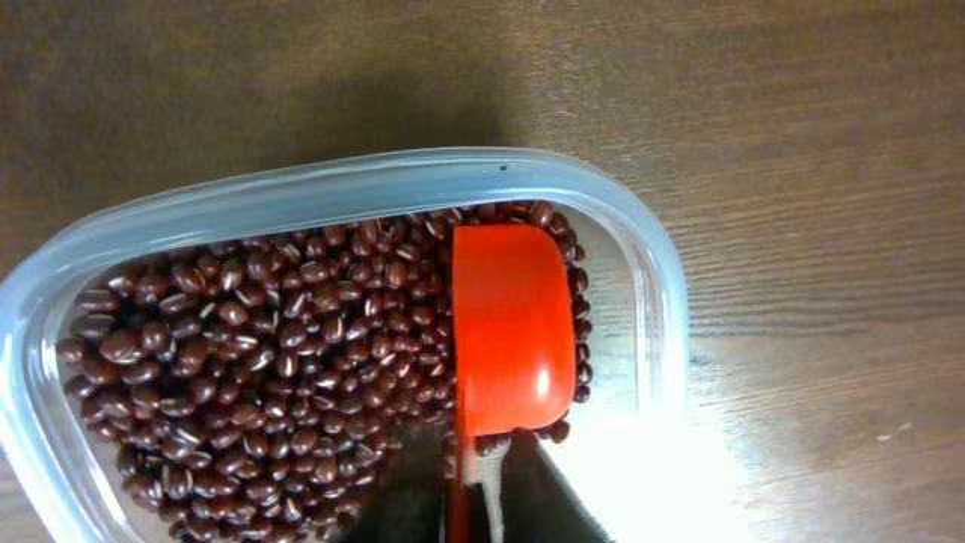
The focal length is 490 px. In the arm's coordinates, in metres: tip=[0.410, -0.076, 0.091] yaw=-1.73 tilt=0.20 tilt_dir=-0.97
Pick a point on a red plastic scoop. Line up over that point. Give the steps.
Red plastic scoop: pixel (510, 291)
Spot straight below the gripper: (453, 338)
Gap right in the picture ~ 0.013 m
Gap up in the picture ~ 0.018 m
Picture right, in the arm's axes = (cos(yaw), sin(yaw)) = (cos(-1.73), sin(-1.73)) = (-0.159, -0.987)
Picture up, in the arm's axes = (-sin(yaw), cos(yaw)) = (0.987, -0.159)
Move = gap right * picture right + gap up * picture up = 0.013 * (-0.159, -0.987) + 0.018 * (0.987, -0.159) = (0.016, -0.016) m
New position = tip + move = (0.410, -0.076) + (0.016, -0.016) = (0.426, -0.092) m
Distance to move = sqrt(0.016**2 + (-0.016)**2) = 0.023 m
Lined up already (within 0.02 m)? 0.023 >= 0.02, so no
